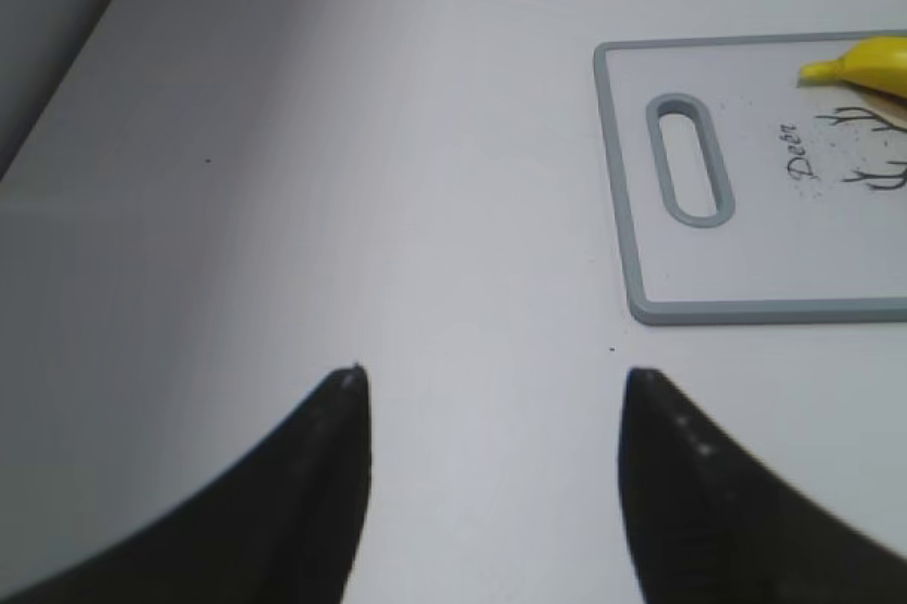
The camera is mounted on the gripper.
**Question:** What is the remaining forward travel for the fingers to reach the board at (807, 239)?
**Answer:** 27.9 cm

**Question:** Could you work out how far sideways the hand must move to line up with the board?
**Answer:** 17.6 cm to the right

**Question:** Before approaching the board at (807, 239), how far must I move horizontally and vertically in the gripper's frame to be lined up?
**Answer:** 17.6 cm to the right, 7.5 cm down

